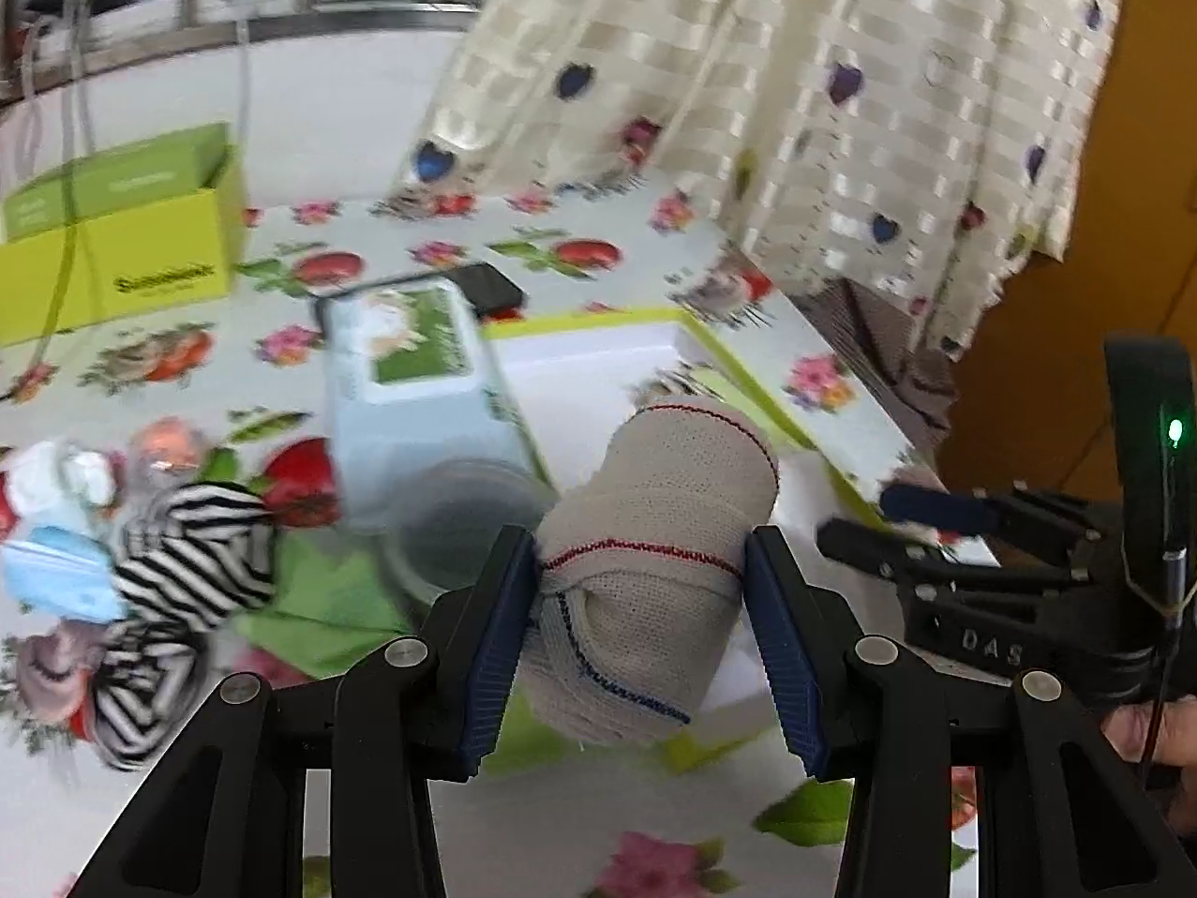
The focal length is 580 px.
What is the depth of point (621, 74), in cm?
53.0
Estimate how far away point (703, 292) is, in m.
0.503
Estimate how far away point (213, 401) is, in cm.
29.9
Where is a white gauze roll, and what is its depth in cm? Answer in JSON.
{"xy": [639, 550], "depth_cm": 10.4}
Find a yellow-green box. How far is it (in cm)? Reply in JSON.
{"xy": [160, 254], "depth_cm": 33.5}
